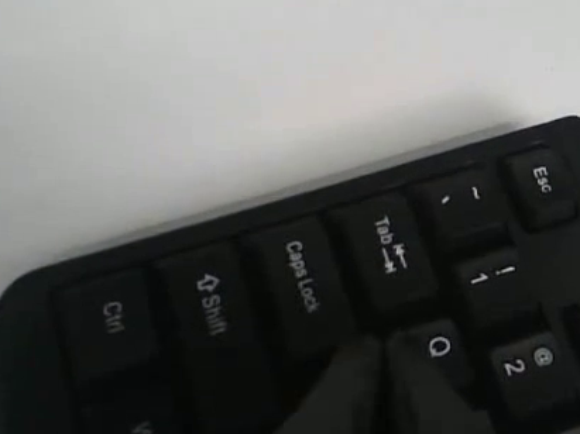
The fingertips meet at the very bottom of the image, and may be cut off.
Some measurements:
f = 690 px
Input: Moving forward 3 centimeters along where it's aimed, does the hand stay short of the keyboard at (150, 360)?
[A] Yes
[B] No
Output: [B] No
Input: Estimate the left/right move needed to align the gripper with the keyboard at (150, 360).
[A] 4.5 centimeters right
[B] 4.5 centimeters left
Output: [B] 4.5 centimeters left
